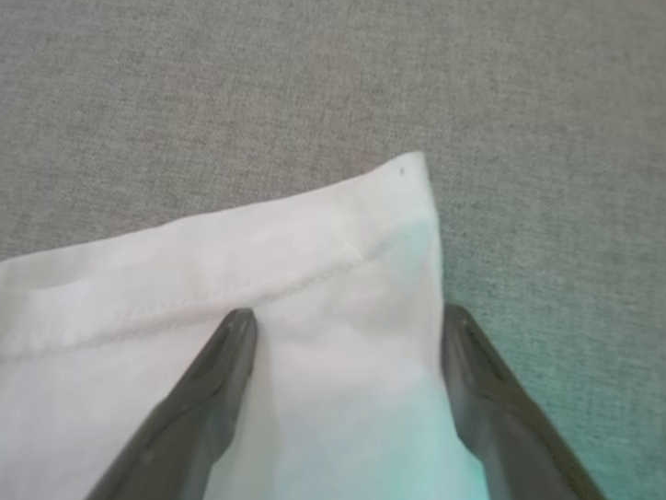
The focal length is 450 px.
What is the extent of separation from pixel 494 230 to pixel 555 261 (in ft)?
0.05

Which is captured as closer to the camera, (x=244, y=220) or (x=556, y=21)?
(x=244, y=220)

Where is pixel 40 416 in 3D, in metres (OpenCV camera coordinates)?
(-0.064, 0.036, 0.096)

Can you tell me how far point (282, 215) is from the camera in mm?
116

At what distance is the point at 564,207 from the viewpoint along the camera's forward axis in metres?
0.12

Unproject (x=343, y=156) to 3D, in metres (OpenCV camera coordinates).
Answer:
(0.003, -0.024, 0.122)

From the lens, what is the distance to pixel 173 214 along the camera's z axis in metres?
0.12

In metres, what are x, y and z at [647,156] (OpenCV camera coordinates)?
(0.085, -0.025, 0.122)

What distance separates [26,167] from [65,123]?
0.052ft

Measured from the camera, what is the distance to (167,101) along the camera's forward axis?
0.428 ft

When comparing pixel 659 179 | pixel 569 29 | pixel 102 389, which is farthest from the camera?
pixel 569 29

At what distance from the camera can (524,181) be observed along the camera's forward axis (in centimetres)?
11.9

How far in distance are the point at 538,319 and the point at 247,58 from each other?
0.351 ft

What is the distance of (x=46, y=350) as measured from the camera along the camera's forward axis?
10.3 centimetres

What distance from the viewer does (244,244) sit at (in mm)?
112

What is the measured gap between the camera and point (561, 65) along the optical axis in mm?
134

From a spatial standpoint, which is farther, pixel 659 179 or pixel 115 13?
pixel 115 13

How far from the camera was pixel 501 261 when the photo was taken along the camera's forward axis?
11.2 centimetres

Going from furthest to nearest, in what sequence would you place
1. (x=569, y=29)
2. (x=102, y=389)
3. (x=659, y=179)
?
(x=569, y=29)
(x=659, y=179)
(x=102, y=389)

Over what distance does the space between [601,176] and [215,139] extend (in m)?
0.10

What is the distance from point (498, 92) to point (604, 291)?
0.203ft

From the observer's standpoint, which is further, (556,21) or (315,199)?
(556,21)

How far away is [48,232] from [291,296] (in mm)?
65
